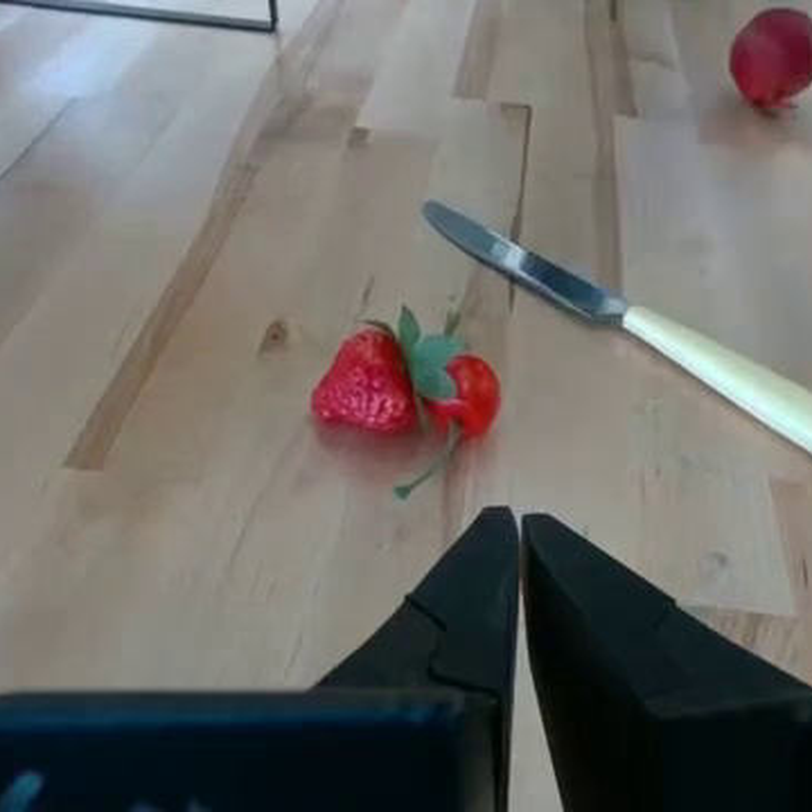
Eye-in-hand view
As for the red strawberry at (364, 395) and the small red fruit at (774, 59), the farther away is the small red fruit.
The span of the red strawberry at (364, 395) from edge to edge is 3.3 centimetres.
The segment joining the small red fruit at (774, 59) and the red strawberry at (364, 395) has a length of 31.3 centimetres.
